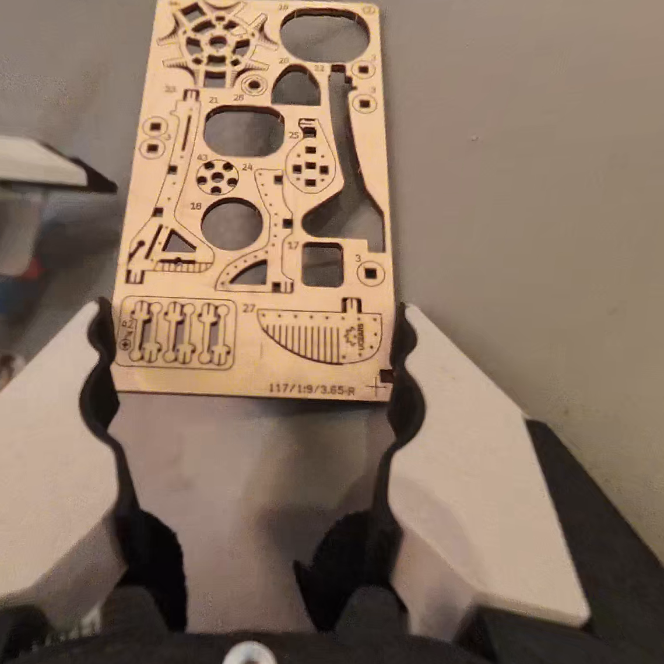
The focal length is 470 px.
Relative to the camera, the wooden parts sheet at 253,201 sits at a depth of 16 centimetres.
From the viewpoint of this photo, point 596,515 is 8 centimetres away.
The camera's distance to point 554,227 comes out to 15 centimetres.
